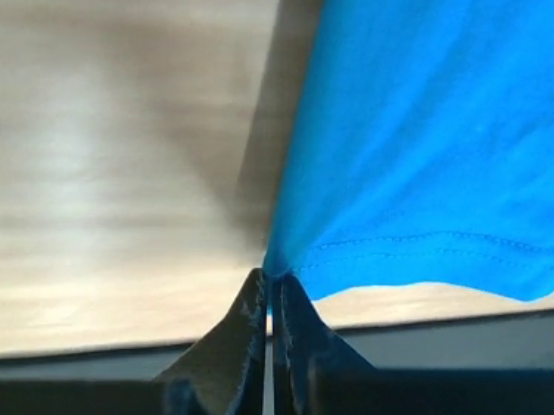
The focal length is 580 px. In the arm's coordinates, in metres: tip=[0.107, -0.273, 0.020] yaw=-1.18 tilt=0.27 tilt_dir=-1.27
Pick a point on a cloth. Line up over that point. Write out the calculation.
Cloth: at (528, 97)
Spot straight below the gripper: (261, 252)
Error right in the picture ≈ 0.062 m
Error up in the picture ≈ 0.044 m
Picture right, in the arm's axes = (cos(yaw), sin(yaw)) = (cos(-1.18), sin(-1.18)) = (0.381, -0.925)
Picture up, in the arm's axes = (-sin(yaw), cos(yaw)) = (0.925, 0.381)
Move = error right × picture right + error up × picture up = 0.062 × (0.381, -0.925) + 0.044 × (0.925, 0.381) = (0.064, -0.041) m
New position = tip + move = (0.107, -0.273) + (0.064, -0.041) = (0.171, -0.314) m
Distance to move = √(0.064² + (-0.041)²) = 0.076 m
Already lined up (within 0.02 m)? 0.076 ≥ 0.02, so no
